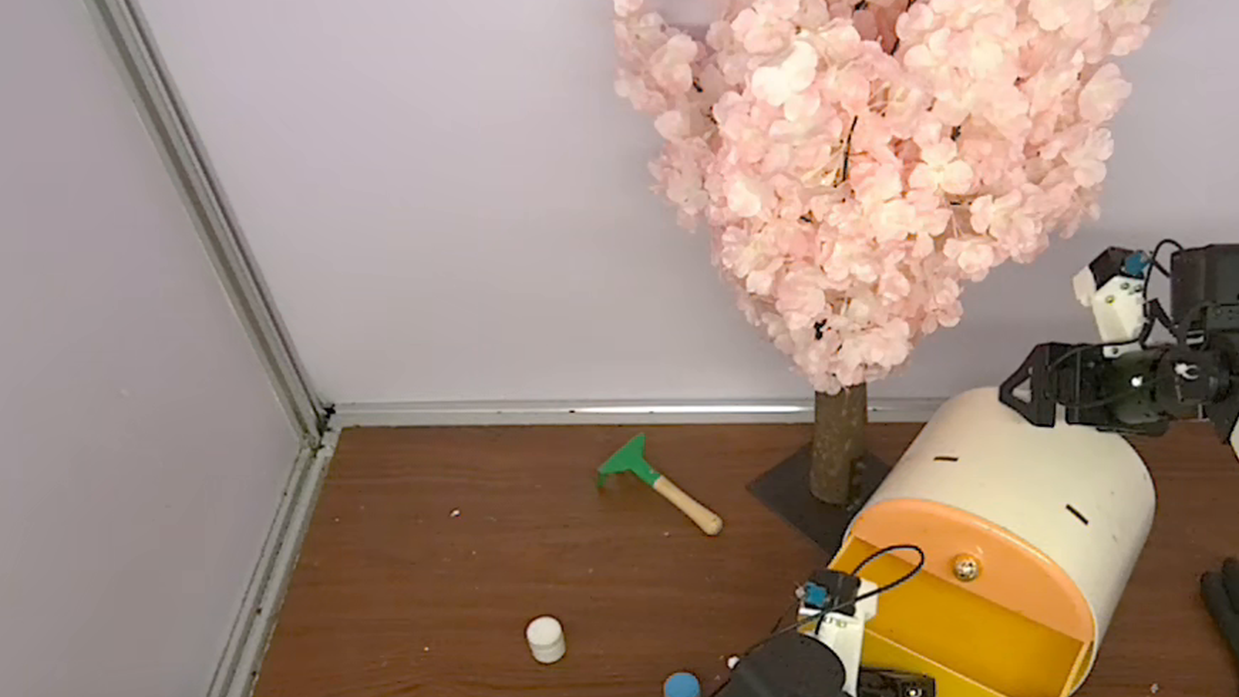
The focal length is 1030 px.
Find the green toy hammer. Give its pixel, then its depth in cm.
(635, 454), 115.0 cm
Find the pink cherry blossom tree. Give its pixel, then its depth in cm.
(847, 165), 68.4 cm
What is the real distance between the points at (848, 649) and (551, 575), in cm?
45.2
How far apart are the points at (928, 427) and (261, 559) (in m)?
0.761
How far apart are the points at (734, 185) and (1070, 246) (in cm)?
29.3
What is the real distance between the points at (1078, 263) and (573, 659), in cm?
58.7
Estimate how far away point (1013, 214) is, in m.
0.690
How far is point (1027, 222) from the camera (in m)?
0.710
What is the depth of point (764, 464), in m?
1.168
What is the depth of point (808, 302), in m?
0.779
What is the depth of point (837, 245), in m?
0.737
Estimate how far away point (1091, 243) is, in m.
0.834
